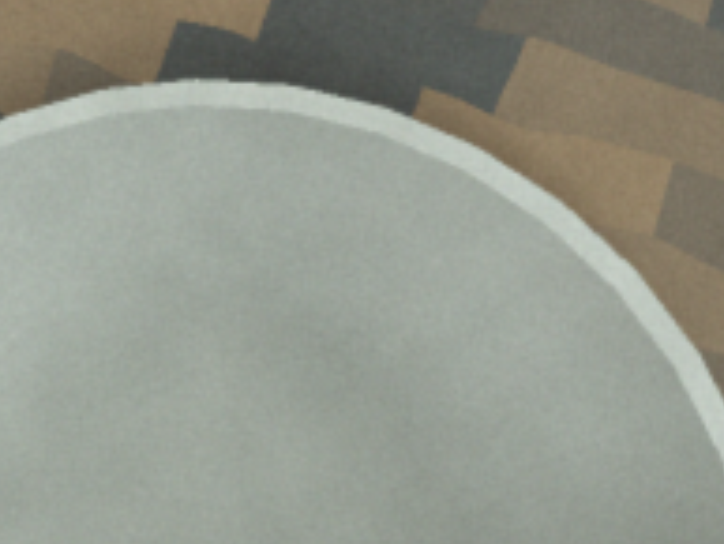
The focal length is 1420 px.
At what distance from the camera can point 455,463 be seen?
179 mm

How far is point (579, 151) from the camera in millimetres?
188

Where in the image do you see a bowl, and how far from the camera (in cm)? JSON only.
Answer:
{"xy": [215, 519], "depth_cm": 17.9}

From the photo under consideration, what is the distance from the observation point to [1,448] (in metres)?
0.179

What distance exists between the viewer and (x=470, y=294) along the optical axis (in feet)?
0.568

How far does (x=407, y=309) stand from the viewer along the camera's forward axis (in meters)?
0.177
